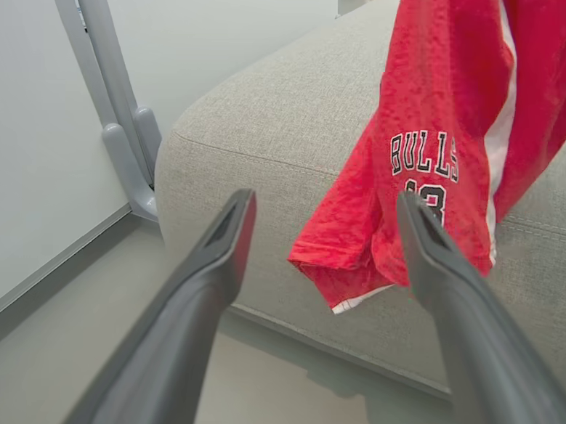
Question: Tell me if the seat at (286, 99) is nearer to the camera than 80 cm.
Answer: Yep.

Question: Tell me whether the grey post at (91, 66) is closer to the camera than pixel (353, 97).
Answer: Nope.

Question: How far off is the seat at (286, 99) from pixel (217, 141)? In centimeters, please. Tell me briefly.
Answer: The distance of pixel (217, 141) from the seat at (286, 99) is about 8.9 cm.

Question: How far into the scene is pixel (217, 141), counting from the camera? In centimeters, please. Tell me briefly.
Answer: Looking through the camera, pixel (217, 141) is about 37.2 cm away.

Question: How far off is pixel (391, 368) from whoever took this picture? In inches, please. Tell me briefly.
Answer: From the viewpoint of this photo, pixel (391, 368) is 15.1 in away.

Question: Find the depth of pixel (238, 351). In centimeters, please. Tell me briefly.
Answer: The distance from the camera to pixel (238, 351) is 52.5 cm.

